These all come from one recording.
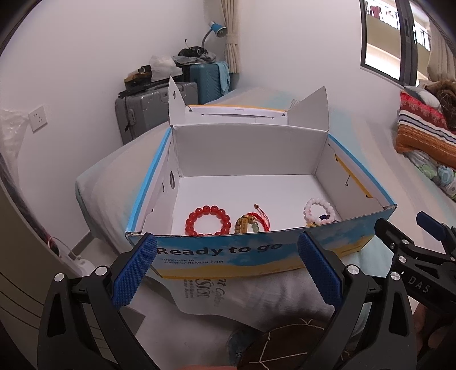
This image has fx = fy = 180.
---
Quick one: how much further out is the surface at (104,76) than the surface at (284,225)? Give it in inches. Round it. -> That's about 12 inches.
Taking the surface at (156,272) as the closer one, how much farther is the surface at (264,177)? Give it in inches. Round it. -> It's 8 inches farther away.
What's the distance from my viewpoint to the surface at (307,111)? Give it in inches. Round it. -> Close to 16 inches.
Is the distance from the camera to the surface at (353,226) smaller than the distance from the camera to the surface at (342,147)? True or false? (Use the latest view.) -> True
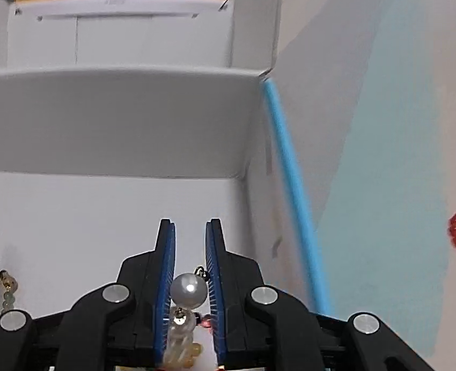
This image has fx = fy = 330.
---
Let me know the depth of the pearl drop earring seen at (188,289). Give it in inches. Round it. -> That's 4 inches.
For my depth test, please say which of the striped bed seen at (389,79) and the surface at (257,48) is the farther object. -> It would be the striped bed seen at (389,79).
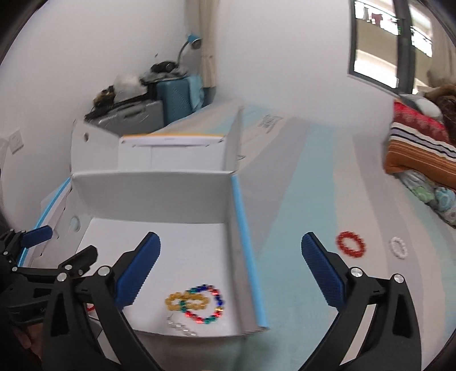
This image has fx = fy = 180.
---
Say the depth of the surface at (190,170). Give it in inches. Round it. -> Maybe 11 inches.
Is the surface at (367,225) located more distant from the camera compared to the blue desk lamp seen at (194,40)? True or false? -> False
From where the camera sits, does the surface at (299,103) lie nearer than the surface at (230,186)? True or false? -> False
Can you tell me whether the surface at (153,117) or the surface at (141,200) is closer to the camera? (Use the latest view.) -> The surface at (141,200) is in front.
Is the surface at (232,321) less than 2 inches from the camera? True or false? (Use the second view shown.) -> False
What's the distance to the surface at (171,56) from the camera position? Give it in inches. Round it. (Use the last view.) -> It's roughly 40 inches from the lens.
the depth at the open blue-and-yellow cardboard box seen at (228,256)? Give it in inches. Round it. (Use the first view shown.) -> Close to 7 inches.
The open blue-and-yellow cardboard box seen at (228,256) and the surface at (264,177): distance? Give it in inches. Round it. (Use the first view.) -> About 10 inches.
